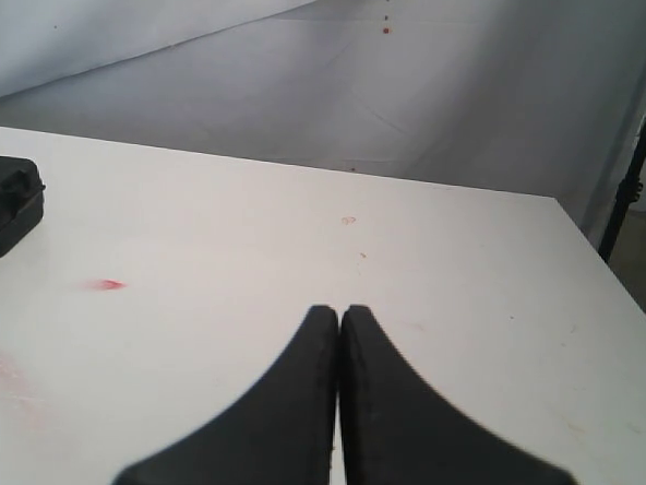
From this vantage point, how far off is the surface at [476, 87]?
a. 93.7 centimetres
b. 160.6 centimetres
a
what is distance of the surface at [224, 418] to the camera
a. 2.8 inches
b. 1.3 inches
a
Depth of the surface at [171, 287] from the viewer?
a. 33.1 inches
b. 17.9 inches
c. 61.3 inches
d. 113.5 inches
b
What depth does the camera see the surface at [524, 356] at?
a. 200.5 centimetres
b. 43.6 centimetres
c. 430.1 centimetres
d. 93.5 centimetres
b
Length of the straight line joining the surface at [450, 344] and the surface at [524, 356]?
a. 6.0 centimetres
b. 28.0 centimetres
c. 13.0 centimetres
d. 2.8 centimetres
a
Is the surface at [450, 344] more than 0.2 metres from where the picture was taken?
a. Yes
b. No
a
